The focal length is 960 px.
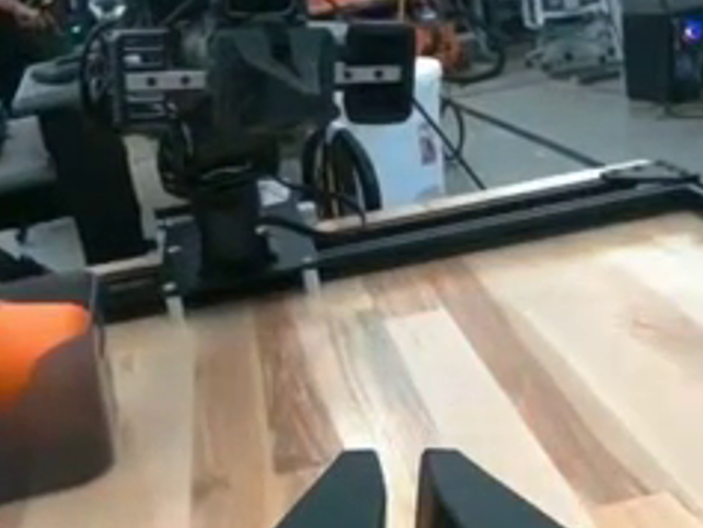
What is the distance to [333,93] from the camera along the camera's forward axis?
1.939 ft

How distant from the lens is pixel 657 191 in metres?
0.824

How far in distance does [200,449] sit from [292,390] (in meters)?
0.076

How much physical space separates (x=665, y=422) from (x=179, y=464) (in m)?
0.252

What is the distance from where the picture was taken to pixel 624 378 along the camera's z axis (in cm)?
53.3

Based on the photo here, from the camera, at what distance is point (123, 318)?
0.742 m

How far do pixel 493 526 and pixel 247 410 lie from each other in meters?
0.481

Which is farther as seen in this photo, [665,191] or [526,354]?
[665,191]

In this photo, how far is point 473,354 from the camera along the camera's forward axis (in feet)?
1.938

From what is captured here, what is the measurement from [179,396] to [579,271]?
0.992ft

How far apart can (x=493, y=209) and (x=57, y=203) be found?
24.66 inches

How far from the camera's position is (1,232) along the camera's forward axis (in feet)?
4.011

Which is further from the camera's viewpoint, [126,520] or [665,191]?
[665,191]

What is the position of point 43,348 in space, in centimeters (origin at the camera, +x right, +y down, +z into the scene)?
(-16.2, 4.5, 49.4)

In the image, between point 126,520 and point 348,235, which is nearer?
point 126,520

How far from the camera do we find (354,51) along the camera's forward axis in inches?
24.42

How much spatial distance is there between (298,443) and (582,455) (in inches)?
5.84

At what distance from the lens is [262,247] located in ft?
2.504

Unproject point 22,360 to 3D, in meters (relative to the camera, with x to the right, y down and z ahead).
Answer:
(-0.172, 0.051, 0.490)

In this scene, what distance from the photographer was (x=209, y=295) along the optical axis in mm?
761

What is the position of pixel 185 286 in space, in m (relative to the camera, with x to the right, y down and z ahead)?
(-0.133, 0.018, 0.761)
